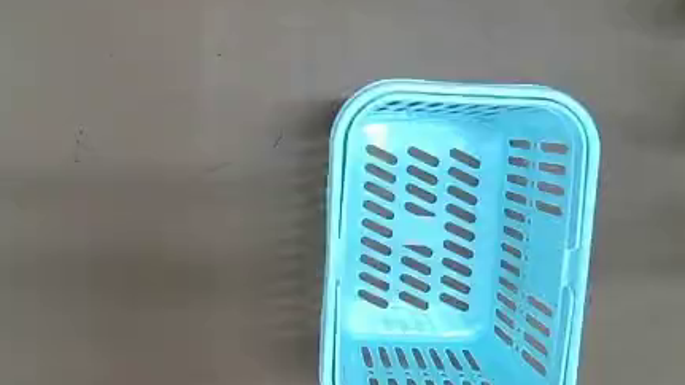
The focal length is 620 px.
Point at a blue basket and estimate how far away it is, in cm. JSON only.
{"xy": [466, 183], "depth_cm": 60.9}
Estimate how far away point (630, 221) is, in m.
0.61
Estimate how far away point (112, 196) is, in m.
0.61
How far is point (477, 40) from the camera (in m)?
0.59
